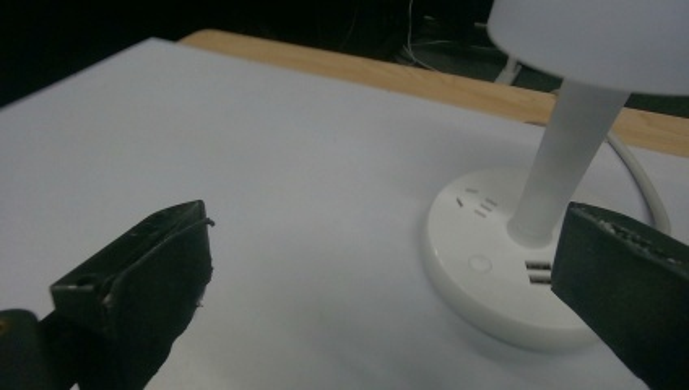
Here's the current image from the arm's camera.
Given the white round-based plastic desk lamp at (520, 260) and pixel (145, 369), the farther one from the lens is the white round-based plastic desk lamp at (520, 260).
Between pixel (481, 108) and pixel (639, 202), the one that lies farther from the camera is pixel (481, 108).
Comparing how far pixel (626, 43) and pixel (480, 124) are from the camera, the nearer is pixel (626, 43).
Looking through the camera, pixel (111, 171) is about 31.7 cm away.
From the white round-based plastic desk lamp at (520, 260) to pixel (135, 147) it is 34.4 cm.
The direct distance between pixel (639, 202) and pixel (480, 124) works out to 13.5 cm.
